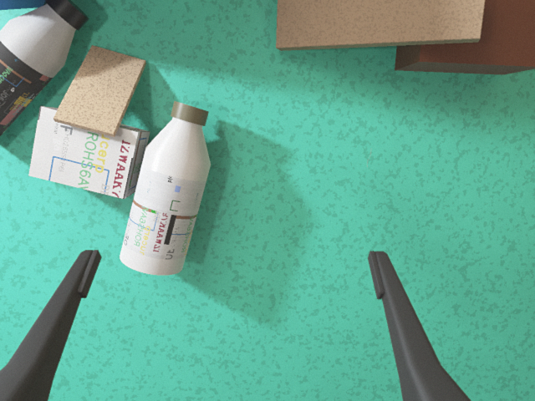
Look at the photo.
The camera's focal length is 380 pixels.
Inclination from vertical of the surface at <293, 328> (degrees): 90
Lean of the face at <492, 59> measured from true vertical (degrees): 90
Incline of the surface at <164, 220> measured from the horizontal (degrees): 10
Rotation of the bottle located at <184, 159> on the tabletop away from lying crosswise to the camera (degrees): 73
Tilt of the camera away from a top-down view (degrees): 12
